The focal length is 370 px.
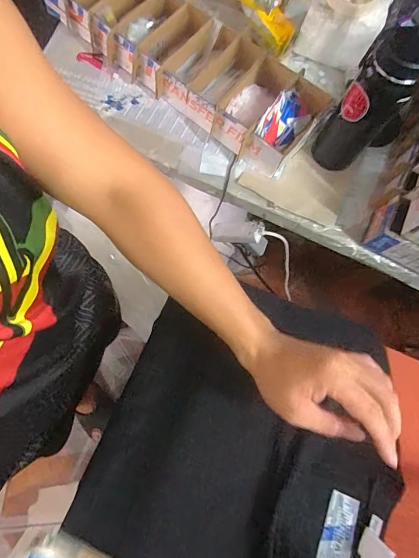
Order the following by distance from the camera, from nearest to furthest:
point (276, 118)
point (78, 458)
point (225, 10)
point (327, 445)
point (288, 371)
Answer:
point (288, 371) → point (327, 445) → point (276, 118) → point (225, 10) → point (78, 458)

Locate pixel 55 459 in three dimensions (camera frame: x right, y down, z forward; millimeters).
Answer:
(-515, 590, 1255)

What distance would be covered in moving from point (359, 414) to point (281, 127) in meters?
0.502

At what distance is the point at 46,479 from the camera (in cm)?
124.0

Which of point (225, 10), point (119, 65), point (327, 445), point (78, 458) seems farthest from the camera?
point (78, 458)

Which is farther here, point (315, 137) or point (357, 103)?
point (315, 137)

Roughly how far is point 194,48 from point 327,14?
25.3 centimetres

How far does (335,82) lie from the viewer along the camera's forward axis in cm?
76.0

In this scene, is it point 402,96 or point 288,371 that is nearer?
point 288,371

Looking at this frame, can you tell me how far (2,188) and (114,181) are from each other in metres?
0.110

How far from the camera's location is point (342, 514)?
43.7 centimetres

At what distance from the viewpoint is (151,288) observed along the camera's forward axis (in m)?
1.105

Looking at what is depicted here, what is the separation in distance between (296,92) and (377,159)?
0.205 m

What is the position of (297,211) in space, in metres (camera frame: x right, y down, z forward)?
(0.153, -0.123, 0.663)

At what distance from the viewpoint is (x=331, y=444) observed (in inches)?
18.76

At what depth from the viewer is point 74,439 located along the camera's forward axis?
124.2 cm

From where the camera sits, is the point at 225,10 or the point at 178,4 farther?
the point at 225,10

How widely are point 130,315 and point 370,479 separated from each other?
0.793 meters

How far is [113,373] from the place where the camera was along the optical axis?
131.0cm

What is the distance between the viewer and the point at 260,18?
680 mm

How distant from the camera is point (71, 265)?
0.496 m

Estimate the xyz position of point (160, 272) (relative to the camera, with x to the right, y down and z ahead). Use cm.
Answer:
(-5.0, -0.8, 36.9)

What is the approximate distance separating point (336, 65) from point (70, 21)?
1.877ft
